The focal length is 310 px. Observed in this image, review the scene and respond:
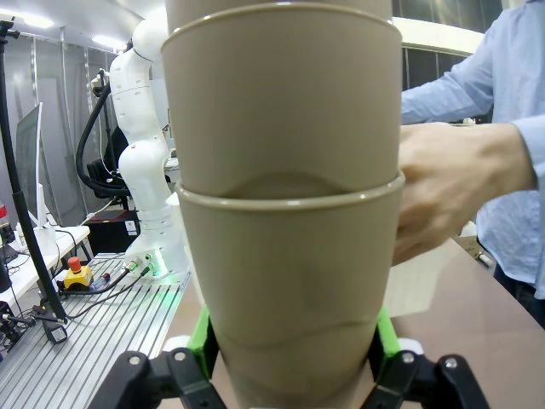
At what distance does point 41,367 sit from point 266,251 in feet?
2.47

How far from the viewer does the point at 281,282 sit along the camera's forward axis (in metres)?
0.08

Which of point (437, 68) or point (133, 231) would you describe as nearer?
point (133, 231)

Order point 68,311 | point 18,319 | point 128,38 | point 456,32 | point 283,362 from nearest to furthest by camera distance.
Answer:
point 283,362 → point 18,319 → point 68,311 → point 128,38 → point 456,32

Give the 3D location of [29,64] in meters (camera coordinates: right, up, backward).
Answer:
(-2.861, 1.773, -2.441)

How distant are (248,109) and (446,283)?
1.865 feet

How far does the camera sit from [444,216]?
0.19m

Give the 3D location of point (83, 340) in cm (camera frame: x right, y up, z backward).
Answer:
(-45.6, -30.2, -59.6)

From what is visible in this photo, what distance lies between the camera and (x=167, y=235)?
0.84 m

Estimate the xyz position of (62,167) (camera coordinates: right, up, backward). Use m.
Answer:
(-2.750, 0.626, -3.306)

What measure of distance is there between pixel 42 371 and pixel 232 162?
2.448 ft

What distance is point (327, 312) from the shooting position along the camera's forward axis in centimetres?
8.1

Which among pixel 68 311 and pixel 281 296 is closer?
pixel 281 296

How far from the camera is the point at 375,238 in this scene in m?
0.08

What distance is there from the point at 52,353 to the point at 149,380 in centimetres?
72.1

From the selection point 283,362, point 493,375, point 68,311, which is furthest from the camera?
point 68,311

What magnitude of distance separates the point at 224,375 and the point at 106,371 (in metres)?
0.34

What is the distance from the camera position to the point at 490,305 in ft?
1.36

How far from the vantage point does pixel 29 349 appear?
534 mm

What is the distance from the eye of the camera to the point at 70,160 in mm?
3461

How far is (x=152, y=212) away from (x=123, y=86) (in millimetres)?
352

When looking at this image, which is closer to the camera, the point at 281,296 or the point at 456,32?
the point at 281,296

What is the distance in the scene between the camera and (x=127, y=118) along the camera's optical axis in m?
0.67
